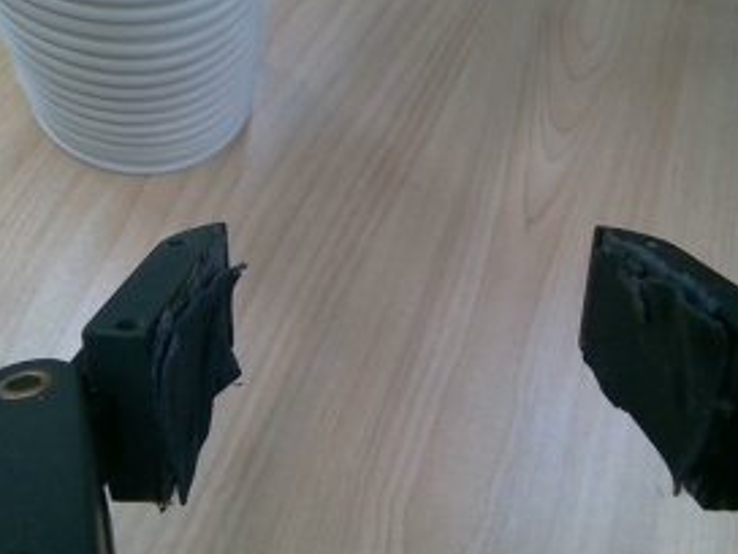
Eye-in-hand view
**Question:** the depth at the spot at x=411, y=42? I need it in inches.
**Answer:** In this image, the depth of the spot at x=411, y=42 is roughly 9.0 in.

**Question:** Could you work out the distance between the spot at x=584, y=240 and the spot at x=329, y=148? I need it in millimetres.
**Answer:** From the spot at x=584, y=240 to the spot at x=329, y=148 it is 97 mm.

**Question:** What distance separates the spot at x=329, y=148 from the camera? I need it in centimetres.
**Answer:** The spot at x=329, y=148 is at a depth of 20.2 cm.

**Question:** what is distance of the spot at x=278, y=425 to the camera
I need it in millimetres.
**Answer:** The camera sees the spot at x=278, y=425 at a depth of 164 mm.

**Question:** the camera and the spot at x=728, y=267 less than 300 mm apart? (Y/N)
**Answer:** Y.

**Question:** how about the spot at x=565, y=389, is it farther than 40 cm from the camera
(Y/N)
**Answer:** N.

